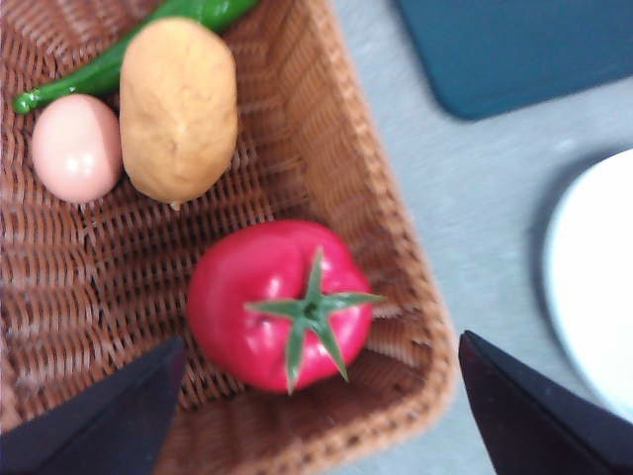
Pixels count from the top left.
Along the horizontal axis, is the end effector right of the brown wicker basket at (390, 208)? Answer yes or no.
no

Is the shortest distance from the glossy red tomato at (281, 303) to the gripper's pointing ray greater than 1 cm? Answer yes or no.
yes

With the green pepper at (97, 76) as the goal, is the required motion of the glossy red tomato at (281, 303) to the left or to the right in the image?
left

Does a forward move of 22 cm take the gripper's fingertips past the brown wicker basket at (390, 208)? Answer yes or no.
yes

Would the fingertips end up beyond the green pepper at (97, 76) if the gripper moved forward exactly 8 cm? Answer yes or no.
no

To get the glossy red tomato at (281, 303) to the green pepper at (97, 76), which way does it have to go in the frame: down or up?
up

